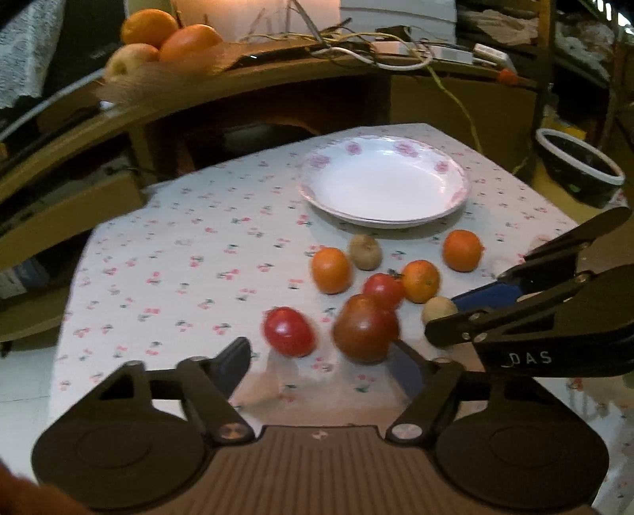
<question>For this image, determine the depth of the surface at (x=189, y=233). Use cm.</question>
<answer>29.4 centimeters.</answer>
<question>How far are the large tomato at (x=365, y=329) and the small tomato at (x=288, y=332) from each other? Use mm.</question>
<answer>47 millimeters.</answer>
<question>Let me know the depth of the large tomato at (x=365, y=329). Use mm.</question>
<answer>165 millimeters.</answer>
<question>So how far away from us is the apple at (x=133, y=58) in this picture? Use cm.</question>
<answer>24.0 centimeters.</answer>
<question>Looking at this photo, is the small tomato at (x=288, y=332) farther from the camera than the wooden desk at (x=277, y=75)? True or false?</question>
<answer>False.</answer>
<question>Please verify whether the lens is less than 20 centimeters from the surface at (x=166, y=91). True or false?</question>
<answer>False.</answer>
